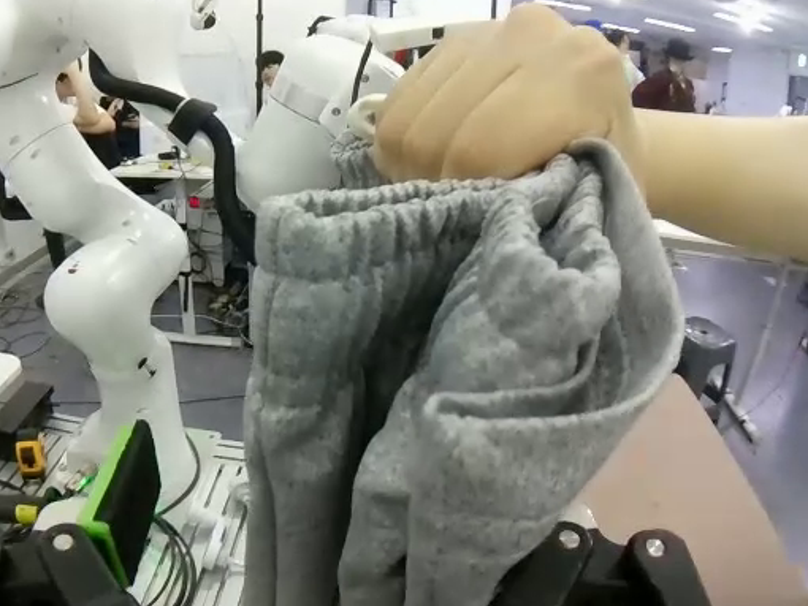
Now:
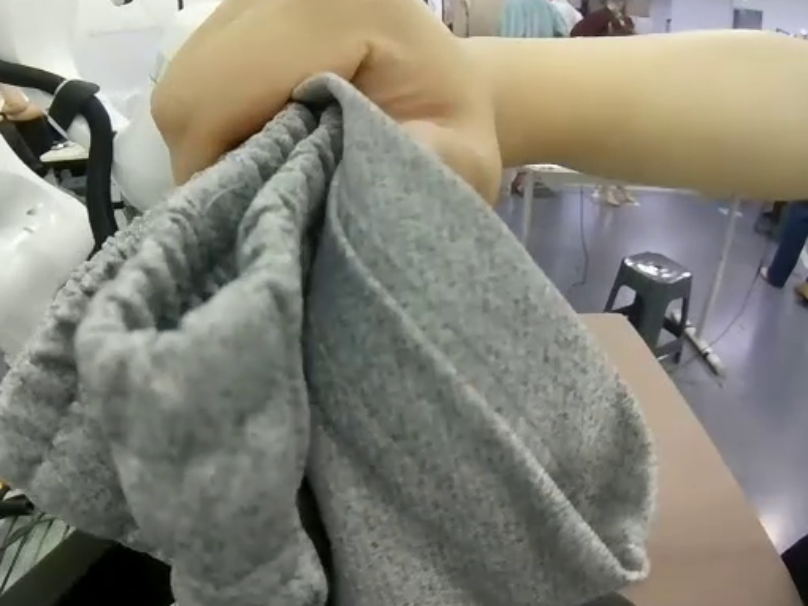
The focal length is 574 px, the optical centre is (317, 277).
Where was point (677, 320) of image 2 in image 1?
[717, 386]
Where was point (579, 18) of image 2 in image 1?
[641, 78]
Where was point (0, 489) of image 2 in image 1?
[64, 493]
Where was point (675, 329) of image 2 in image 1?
[715, 395]
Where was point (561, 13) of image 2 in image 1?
[627, 72]
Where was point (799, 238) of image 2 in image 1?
out of view
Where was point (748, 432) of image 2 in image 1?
[778, 501]
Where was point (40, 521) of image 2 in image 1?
hidden
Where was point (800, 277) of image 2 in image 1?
out of view
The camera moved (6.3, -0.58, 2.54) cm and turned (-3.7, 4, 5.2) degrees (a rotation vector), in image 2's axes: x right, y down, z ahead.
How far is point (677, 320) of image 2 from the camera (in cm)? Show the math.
Match in image 1: (717, 386)
Lens distortion: too large to triangulate
Depth by eye ≈ 206.0 cm
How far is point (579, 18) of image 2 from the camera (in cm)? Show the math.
Match in image 1: (641, 78)
Lens distortion: too large to triangulate
Depth by eye ≈ 361.6 cm
